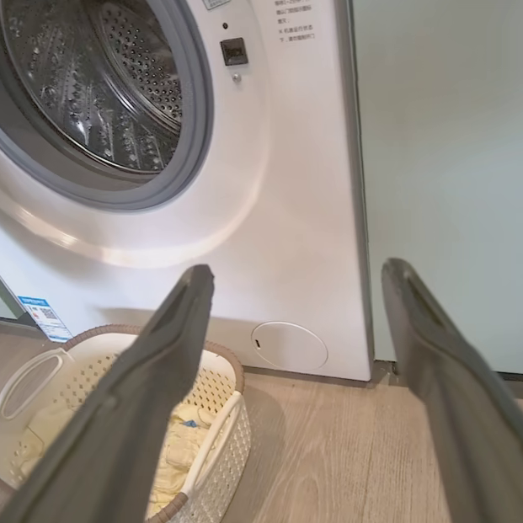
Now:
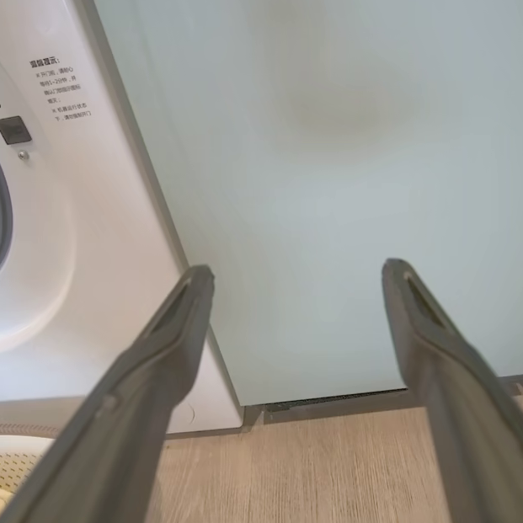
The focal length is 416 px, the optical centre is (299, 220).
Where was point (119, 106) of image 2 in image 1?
[342, 31]
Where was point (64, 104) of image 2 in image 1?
[292, 25]
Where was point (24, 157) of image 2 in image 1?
[237, 79]
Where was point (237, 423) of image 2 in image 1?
[365, 376]
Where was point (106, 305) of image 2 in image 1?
[277, 234]
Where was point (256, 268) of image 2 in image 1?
[434, 218]
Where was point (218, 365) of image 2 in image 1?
[365, 312]
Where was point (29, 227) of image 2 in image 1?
[223, 150]
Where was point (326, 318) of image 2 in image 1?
[493, 285]
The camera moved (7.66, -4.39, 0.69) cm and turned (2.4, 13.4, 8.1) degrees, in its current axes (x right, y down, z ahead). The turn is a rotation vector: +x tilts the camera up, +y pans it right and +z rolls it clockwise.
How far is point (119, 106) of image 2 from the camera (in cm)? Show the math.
Match in image 1: (342, 31)
Lens distortion: small
Without the rotation = (342, 31) rotated by (-2.4, -13.4, -8.1) degrees = (219, 53)
Parallax in x = 219 - 119 = 100 px
Pixels from centre = 219 - 299 = -80 px
Depth = (focal length · move right - pixels from centre · move ahead) / parallax = (416 · 7.66 - (-80) · 0.69) / 100 = (3186.56 - (-55.2)) / 100 = 3241.76 / 100 = 32.4 cm
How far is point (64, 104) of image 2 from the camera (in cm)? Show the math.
Match in image 1: (292, 25)
Lens distortion: small
Without the rotation = (292, 25) rotated by (-2.4, -13.4, -8.1) degrees = (167, 49)
Parallax in x = 167 - 64 = 103 px
Pixels from centre = 167 - 299 = -132 px
Depth = (focal length · move right - pixels from centre · move ahead) / parallax = (416 · 7.66 - (-132) · 0.69) / 103 = (3186.56 - (-91.08)) / 103 = 3277.64 / 103 = 31.8 cm
